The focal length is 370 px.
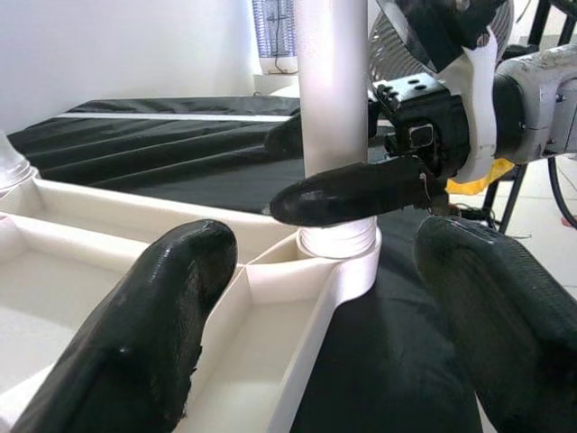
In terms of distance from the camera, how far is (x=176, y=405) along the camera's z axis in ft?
0.215

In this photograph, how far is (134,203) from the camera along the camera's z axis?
1.056ft

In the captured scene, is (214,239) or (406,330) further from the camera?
(406,330)

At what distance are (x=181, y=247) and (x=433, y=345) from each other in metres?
0.208

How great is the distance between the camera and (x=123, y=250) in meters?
0.274

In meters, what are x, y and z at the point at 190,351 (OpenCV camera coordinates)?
(-0.020, 0.027, 0.072)

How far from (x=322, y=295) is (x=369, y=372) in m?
0.053

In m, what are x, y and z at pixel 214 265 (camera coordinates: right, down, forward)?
(-0.018, 0.012, 0.085)

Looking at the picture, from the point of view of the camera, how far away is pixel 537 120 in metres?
0.181

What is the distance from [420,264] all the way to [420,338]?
6.49 inches

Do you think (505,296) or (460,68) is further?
(460,68)

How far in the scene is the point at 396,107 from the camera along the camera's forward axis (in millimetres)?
186

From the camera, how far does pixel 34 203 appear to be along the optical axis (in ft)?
1.257

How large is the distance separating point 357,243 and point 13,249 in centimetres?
30.4

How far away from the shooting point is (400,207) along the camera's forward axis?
0.176 m

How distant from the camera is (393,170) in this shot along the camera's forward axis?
0.561ft

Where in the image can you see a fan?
(388, 50)

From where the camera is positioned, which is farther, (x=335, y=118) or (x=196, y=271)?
(x=335, y=118)
